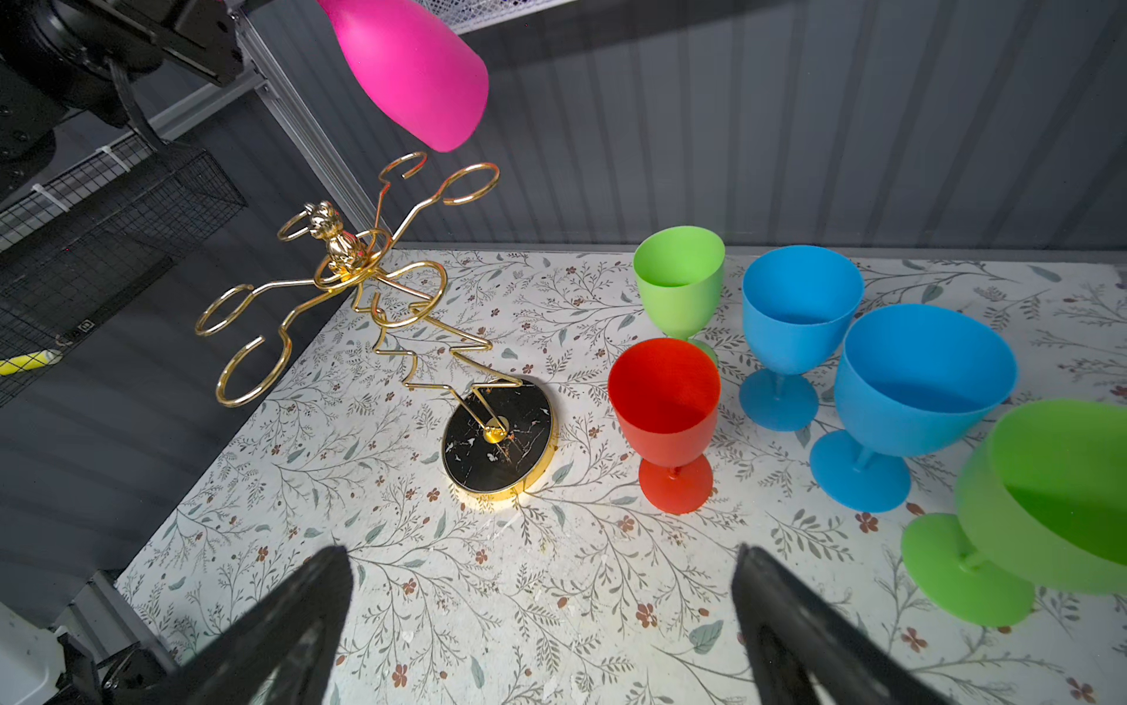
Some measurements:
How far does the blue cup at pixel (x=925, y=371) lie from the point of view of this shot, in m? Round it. 0.29 m
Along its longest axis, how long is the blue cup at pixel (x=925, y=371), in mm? 182 mm
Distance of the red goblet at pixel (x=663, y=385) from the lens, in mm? 351 mm
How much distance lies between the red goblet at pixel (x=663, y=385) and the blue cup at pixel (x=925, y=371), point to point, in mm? 187 mm
